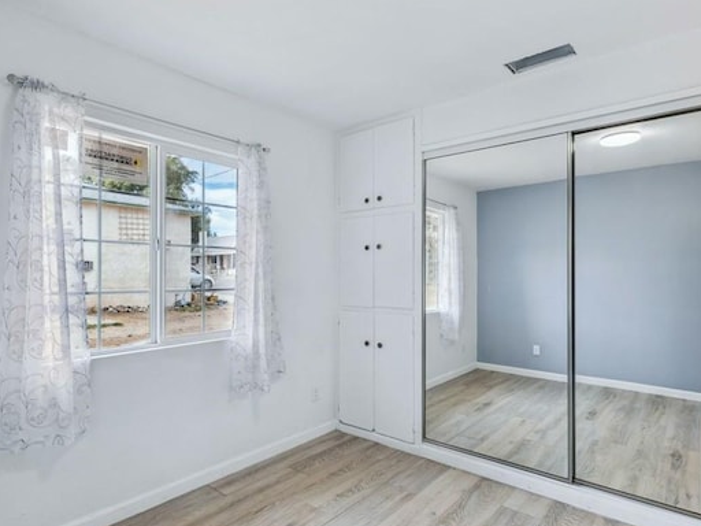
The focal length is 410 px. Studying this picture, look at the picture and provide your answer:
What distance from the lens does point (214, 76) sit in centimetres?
258

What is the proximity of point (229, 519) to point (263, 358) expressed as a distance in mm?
964

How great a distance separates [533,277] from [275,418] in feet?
6.95

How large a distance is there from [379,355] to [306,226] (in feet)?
4.01

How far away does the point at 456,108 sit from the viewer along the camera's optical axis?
2979mm

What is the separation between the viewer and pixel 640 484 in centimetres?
235

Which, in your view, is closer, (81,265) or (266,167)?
(81,265)

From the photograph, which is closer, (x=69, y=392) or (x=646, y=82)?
(x=69, y=392)

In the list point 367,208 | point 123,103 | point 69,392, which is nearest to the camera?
point 69,392

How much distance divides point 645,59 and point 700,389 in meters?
1.83

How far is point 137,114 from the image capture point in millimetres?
2322

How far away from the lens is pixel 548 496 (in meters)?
2.51

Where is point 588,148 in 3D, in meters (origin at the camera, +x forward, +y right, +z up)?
(2.55, 1.44, 0.69)

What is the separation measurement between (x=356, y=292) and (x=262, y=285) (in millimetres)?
961

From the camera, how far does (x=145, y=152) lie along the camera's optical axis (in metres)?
2.44

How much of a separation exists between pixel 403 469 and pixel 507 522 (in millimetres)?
792

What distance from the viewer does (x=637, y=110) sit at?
7.68 ft

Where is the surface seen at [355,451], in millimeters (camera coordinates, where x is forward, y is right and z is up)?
(3143, 34, -1460)

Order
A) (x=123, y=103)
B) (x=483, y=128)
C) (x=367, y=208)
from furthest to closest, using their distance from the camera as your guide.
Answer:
(x=367, y=208) → (x=483, y=128) → (x=123, y=103)

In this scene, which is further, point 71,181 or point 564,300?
point 564,300

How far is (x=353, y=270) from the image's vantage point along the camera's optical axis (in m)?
3.53

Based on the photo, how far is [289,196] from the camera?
3.23 meters

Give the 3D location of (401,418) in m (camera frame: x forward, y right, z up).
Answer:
(3.21, 0.40, -1.22)
